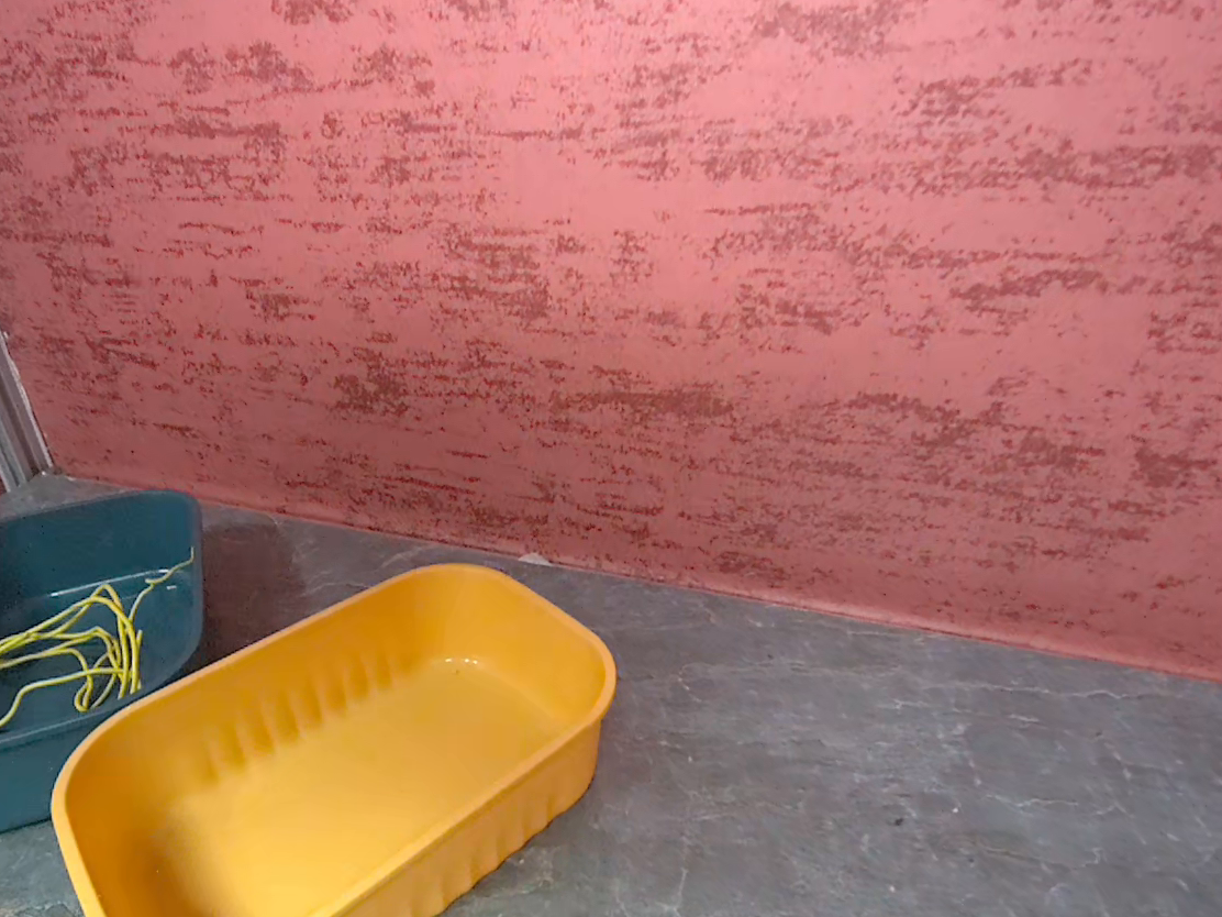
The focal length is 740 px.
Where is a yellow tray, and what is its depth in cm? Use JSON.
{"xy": [285, 809], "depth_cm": 38.7}
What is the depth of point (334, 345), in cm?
58.2
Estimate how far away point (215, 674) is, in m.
0.382
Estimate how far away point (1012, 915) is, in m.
0.327
